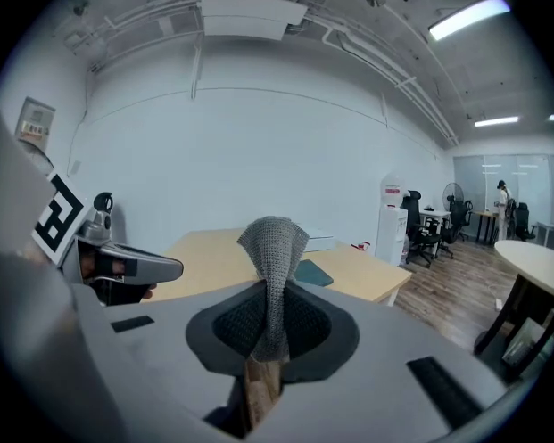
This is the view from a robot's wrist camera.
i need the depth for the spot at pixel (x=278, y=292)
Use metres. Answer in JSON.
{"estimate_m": 0.094}

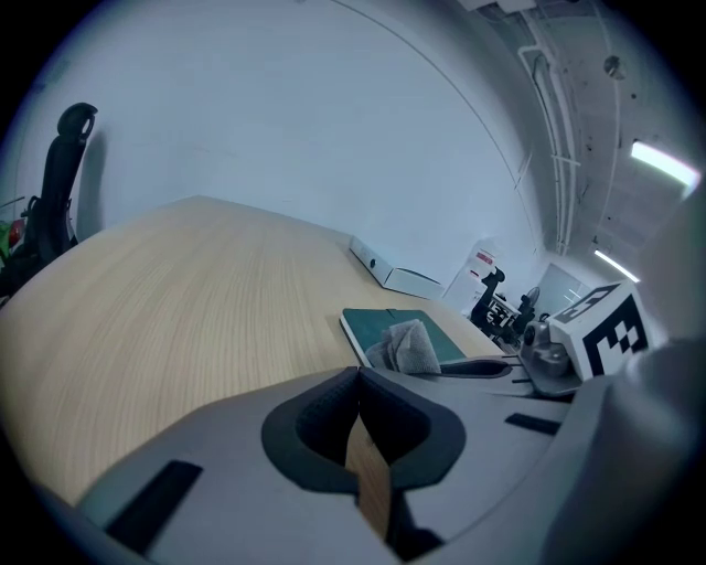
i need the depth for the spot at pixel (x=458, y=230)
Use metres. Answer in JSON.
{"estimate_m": 1.451}

